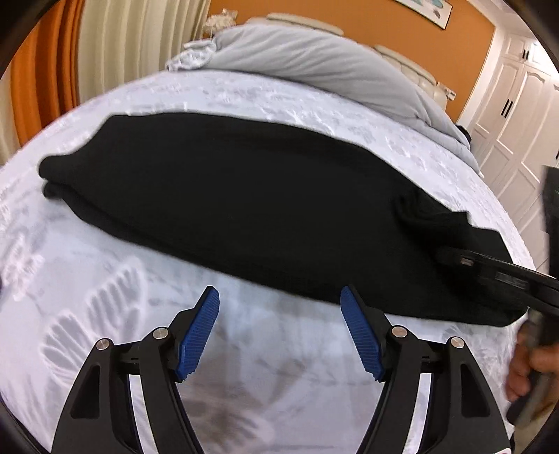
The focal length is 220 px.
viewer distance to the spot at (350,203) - 21.1 cm
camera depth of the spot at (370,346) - 7.2 cm
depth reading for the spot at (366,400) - 10.4 cm
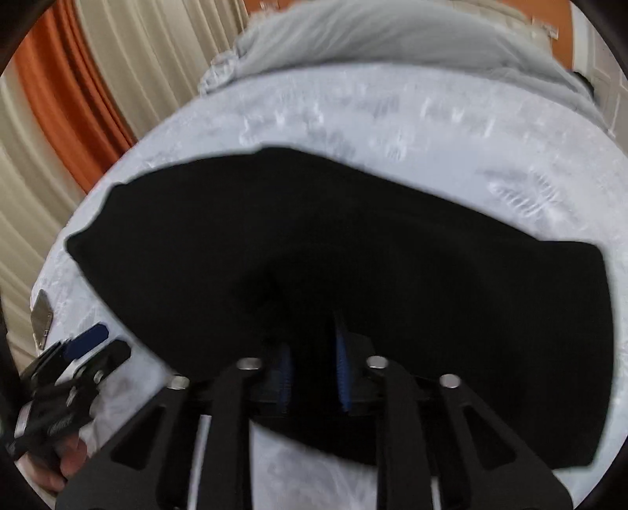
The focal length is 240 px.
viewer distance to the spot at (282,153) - 27.0 cm
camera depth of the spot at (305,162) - 25.5 cm
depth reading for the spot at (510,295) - 12.5 cm
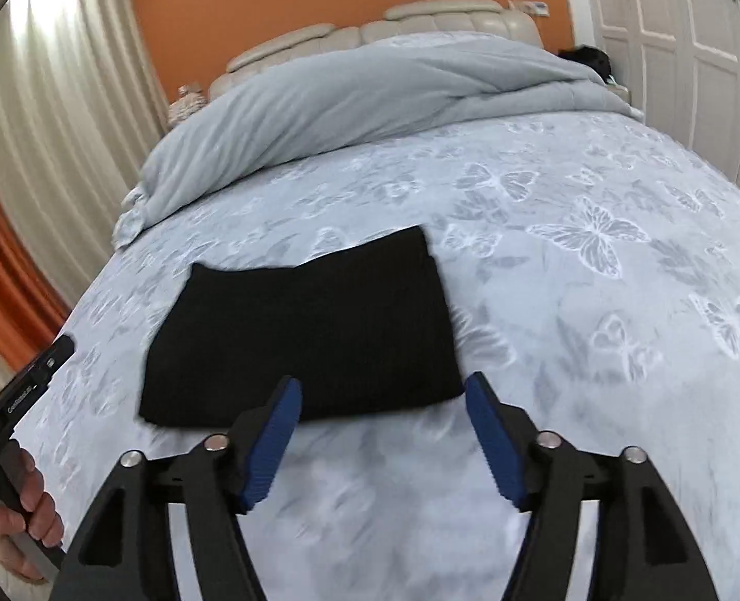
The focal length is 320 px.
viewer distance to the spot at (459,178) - 49.5 cm
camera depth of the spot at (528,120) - 67.2 cm
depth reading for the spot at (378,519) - 18.3 cm
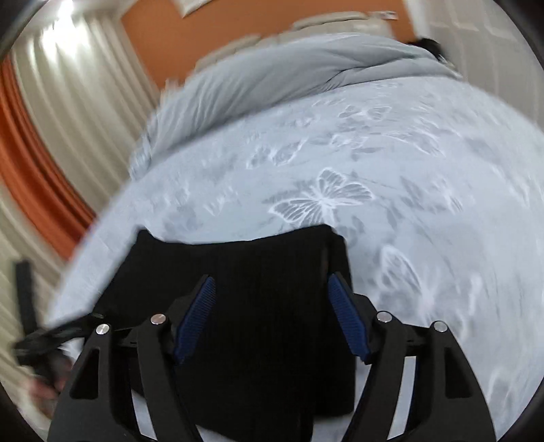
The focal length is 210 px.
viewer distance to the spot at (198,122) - 81.3 cm
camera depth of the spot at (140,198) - 60.9 cm
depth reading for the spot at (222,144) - 63.1 cm
